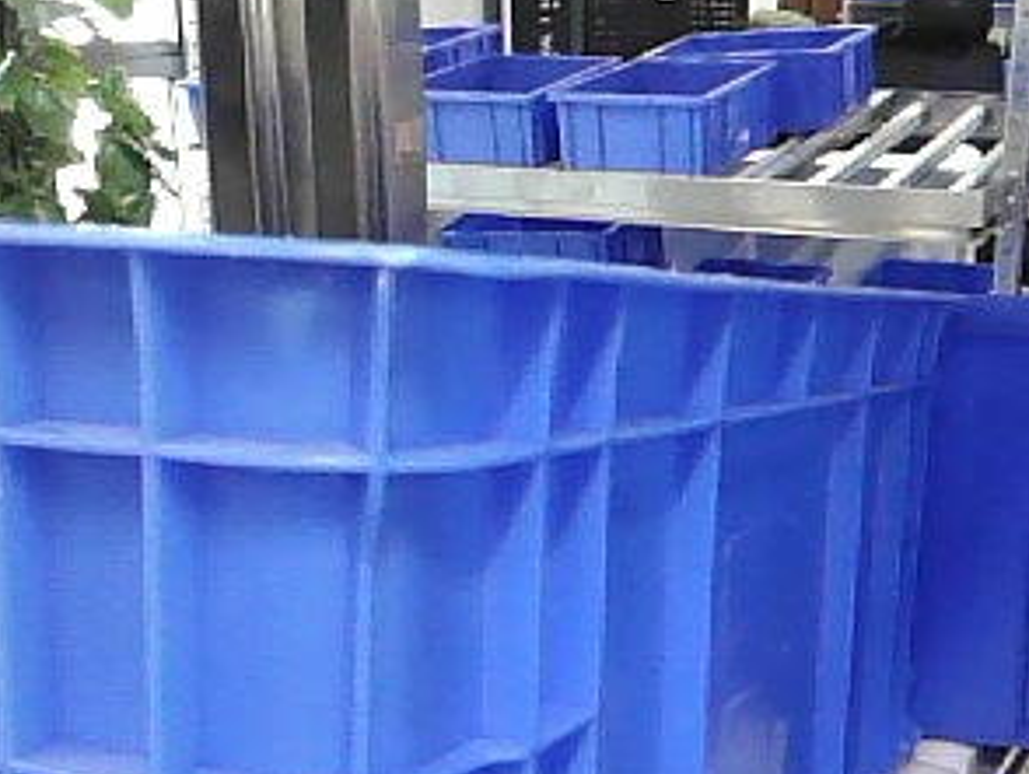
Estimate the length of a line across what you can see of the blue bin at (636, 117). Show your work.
True size ≈ 36.0 cm
Edges: (561, 117), (771, 117)
Apparent size = 771 - 561 = 210 px
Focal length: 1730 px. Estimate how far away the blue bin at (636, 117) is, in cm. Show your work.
Distance = focal length · true size / apparent size = 1730 · 36.0 / 210 = 296.6 cm
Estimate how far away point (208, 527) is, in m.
0.253
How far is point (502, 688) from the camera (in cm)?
28.8
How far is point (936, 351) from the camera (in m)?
0.625
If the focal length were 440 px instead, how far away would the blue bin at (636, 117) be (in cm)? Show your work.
Distance = focal length · true size / apparent size = 440 · 36.0 / 210 = 75.4 cm
